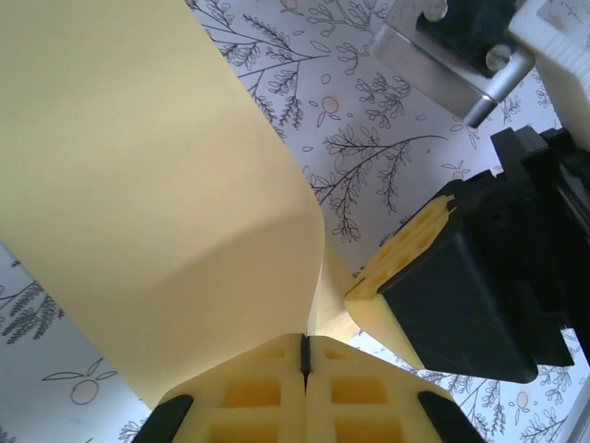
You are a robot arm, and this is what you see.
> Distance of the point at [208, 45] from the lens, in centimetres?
That's 15.9 cm.
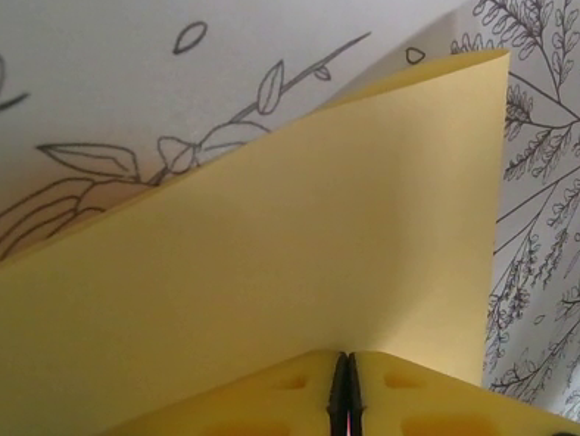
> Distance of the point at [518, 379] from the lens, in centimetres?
That's 15.5 cm.
